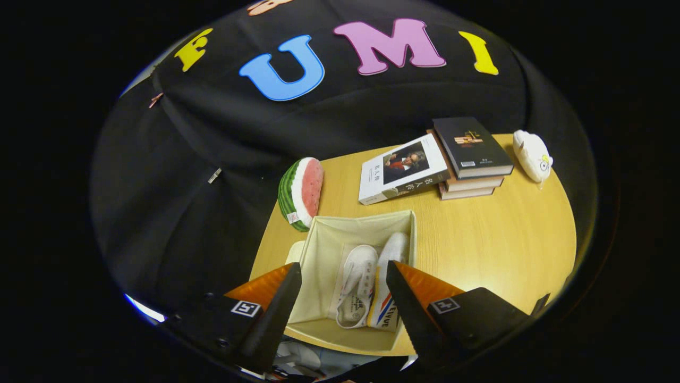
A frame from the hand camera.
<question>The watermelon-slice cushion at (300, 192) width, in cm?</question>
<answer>15 cm</answer>
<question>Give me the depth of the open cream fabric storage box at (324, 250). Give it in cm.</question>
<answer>39 cm</answer>
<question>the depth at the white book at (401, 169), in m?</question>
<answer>0.45 m</answer>
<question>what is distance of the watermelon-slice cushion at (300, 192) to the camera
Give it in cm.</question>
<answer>53 cm</answer>
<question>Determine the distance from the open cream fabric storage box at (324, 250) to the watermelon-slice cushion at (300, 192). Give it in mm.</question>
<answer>227 mm</answer>
